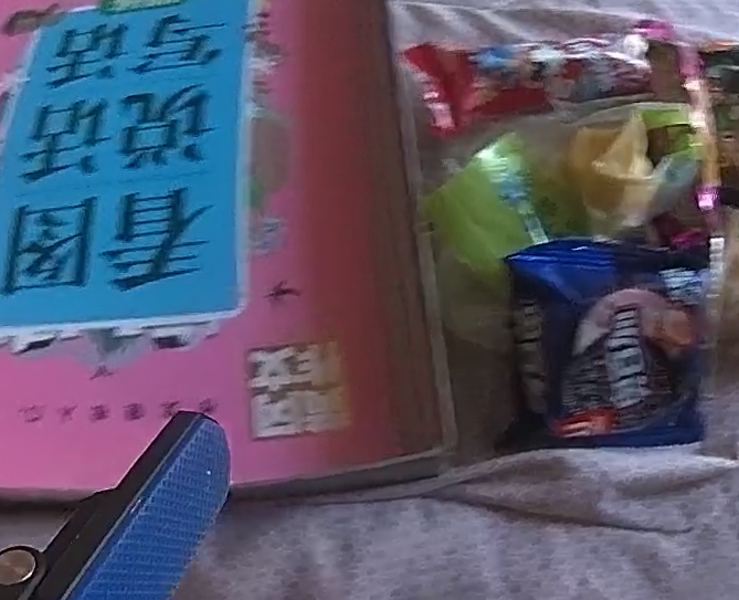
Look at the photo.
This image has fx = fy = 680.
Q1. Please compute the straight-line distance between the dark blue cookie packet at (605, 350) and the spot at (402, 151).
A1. 92 millimeters

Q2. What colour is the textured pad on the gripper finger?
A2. The pad is blue.

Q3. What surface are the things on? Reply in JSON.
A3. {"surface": "wrinkled light-coloured fabric"}

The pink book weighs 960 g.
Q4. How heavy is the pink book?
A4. The pink book weighs 960 g.

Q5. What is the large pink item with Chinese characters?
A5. It is a thick book.

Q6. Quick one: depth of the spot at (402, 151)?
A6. 221 millimeters

